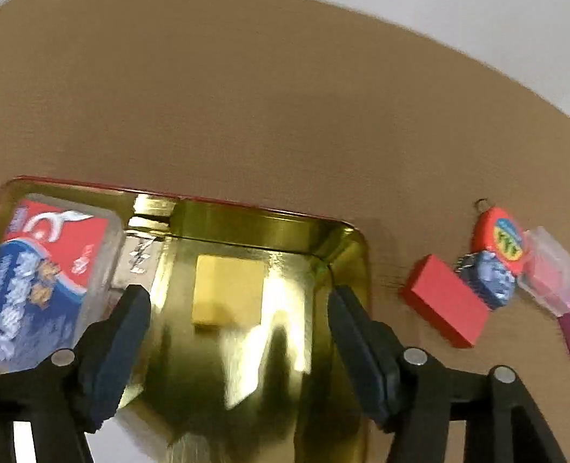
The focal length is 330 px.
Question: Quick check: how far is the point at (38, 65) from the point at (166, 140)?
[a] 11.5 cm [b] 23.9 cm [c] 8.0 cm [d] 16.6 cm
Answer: d

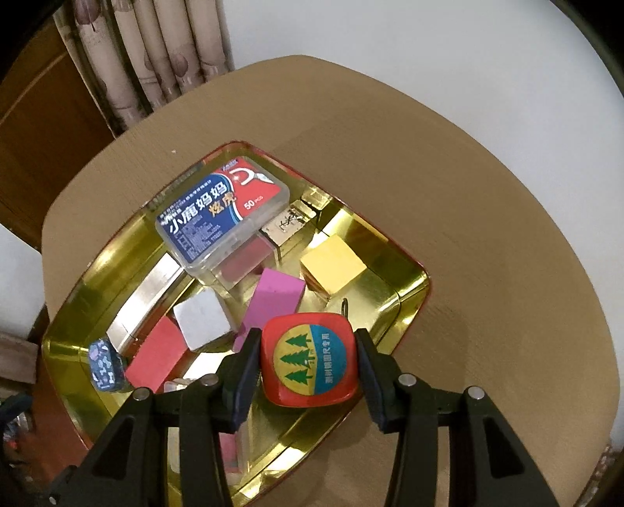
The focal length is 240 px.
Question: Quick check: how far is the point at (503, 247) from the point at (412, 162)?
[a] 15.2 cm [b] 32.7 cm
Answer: a

